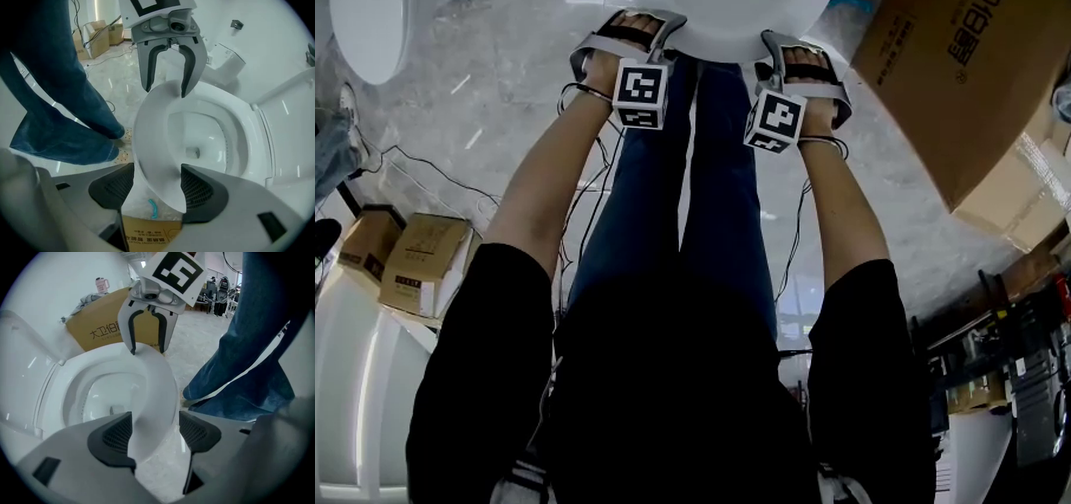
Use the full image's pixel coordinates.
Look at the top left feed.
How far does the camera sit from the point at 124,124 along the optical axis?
1.948 feet

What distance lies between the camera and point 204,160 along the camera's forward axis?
352mm

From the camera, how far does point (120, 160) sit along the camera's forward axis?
448 mm

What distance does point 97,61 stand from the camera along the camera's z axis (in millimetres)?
903

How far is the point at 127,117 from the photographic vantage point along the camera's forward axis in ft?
2.023

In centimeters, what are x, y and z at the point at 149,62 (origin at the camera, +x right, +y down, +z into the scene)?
(-1.2, -10.3, 10.8)

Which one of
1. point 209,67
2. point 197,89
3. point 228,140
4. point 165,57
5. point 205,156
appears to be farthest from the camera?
point 165,57

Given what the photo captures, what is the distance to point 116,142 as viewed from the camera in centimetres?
48.6

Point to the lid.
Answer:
[298,108]

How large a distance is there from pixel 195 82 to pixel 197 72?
0.054ft

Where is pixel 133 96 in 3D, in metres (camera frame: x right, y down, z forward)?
(-0.221, -0.270, 0.694)

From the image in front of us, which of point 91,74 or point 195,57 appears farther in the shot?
point 91,74

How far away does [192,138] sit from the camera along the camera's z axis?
0.363 m

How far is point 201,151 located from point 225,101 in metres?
0.269

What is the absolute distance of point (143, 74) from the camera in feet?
0.405

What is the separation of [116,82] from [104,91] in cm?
16.3

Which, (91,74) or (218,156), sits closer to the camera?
(218,156)

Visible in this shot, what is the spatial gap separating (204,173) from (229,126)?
0.326 meters
